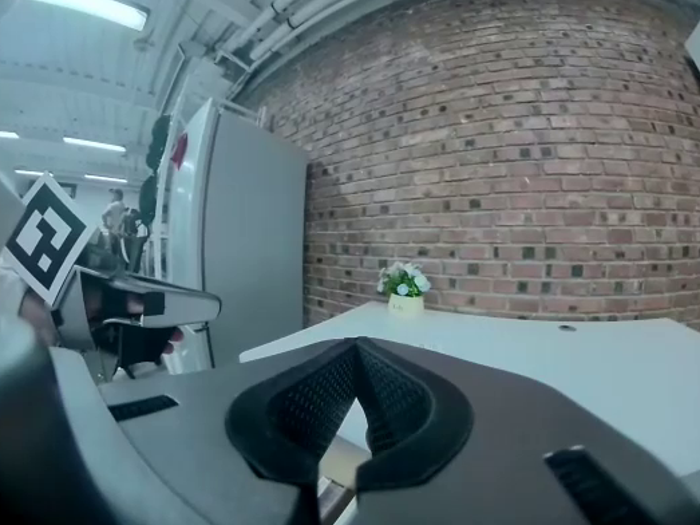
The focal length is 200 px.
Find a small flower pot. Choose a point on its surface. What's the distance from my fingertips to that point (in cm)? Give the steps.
Where the fingertips would meet: at (352, 331), depth ≈ 10.7 cm
Small flower pot: at (402, 306), depth ≈ 64.5 cm
Forward = object depth - fingertip depth = 64.5 - 10.7 = 53.8 cm
Right of the fingertips ≈ 12.9 cm
Down from the fingertips ≈ 17.8 cm
Total distance = √(forward² + right² + down²) = √(53.8² + 12.9² + 17.8²) = 58.1 cm
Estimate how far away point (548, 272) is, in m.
0.534
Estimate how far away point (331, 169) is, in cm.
98.7
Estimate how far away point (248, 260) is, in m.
0.728
